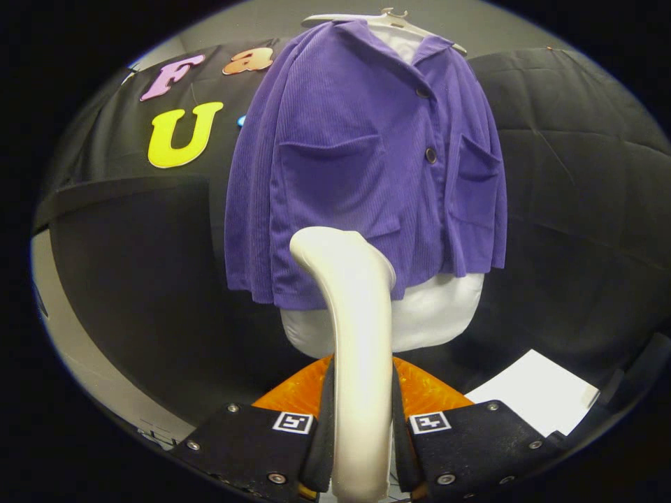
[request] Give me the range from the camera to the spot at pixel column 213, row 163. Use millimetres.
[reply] About 680 mm
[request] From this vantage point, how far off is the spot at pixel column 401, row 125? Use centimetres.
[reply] About 24.9 cm
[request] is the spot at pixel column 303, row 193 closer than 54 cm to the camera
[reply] Yes
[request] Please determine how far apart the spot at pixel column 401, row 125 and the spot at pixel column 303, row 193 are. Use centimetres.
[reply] About 16.6 cm
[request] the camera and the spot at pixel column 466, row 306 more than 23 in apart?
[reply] No
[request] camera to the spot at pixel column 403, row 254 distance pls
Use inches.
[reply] About 10.8 in
